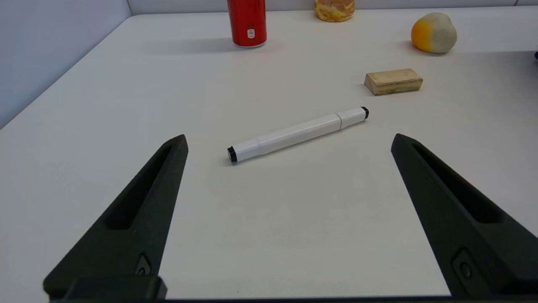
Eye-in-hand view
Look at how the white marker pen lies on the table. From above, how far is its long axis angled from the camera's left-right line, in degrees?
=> 23°
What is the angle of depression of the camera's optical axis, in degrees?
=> 43°
